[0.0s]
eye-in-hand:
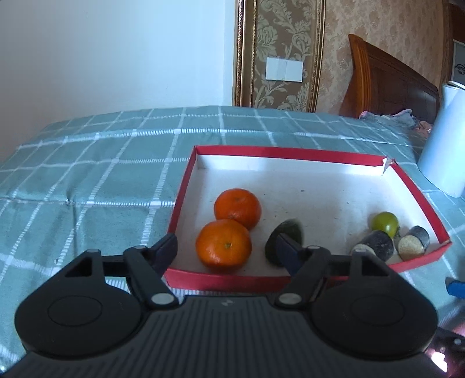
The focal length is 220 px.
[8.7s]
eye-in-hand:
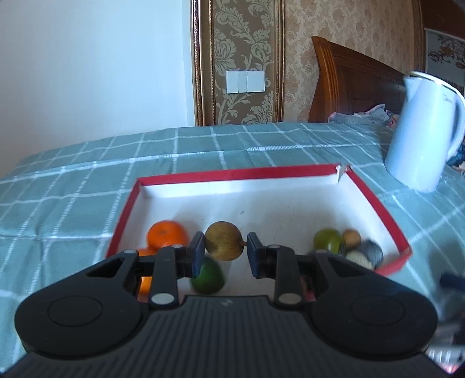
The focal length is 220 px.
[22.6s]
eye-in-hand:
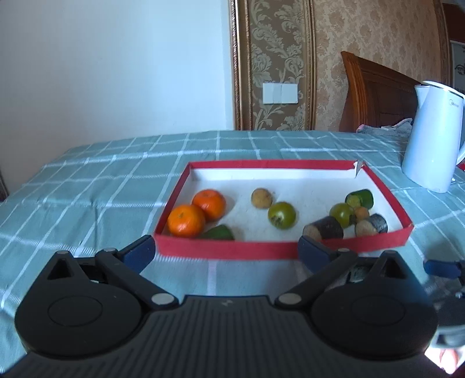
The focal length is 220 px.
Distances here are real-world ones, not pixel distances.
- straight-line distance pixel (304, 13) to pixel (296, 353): 110.2cm
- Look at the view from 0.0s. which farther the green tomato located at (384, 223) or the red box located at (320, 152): the red box
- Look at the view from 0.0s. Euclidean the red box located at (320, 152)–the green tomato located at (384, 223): 14.2cm
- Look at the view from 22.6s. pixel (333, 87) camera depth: 96.9cm
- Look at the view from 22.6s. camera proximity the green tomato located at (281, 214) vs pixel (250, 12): the green tomato located at (281, 214)
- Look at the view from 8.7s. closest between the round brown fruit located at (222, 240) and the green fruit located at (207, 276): the round brown fruit
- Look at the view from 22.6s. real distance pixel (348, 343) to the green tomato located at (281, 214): 21.3cm
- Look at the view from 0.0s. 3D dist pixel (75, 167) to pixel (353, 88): 115.0cm
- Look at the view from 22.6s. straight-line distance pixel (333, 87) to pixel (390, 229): 99.8cm
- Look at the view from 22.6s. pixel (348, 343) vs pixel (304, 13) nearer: pixel (348, 343)
